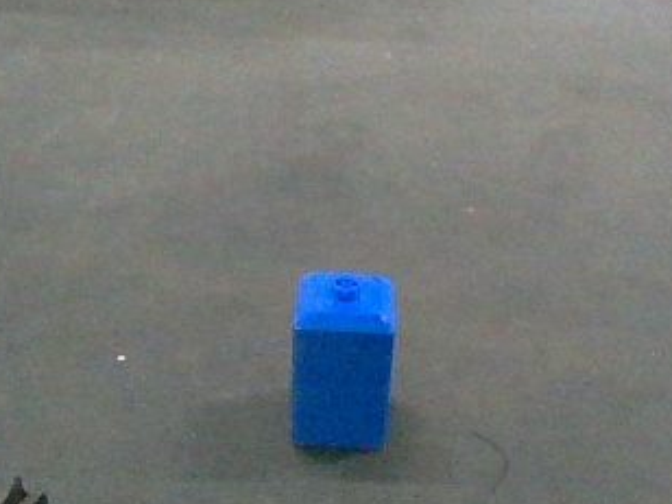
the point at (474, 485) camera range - 395 millimeters
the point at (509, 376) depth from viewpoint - 471 millimeters
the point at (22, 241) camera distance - 584 millimeters
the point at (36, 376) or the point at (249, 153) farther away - the point at (249, 153)
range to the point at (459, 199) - 676 millimeters
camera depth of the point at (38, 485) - 384 millimeters
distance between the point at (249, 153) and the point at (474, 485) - 414 millimeters
